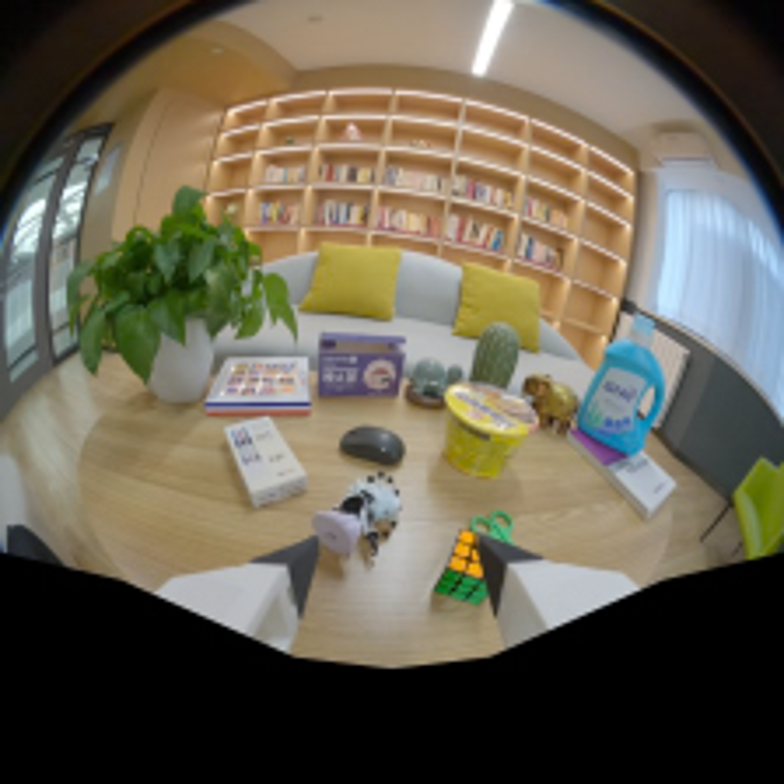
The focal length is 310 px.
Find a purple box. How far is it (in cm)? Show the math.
Position in the image: (362, 365)
Edge pixels: (320, 365), (400, 365)
Size in the image = 400 − 320 = 80 px
Real size ≈ 15.2 cm
Depth = focal length × real size / size in the image = 310 × 15.2 / 80 = 58.9 cm
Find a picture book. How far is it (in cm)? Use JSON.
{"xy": [260, 383], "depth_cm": 54.0}
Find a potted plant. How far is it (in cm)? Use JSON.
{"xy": [169, 288], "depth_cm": 34.5}
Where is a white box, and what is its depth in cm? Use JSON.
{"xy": [264, 460], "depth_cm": 36.3}
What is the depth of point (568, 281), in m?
2.13
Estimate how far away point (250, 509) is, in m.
0.32
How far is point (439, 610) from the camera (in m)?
0.24
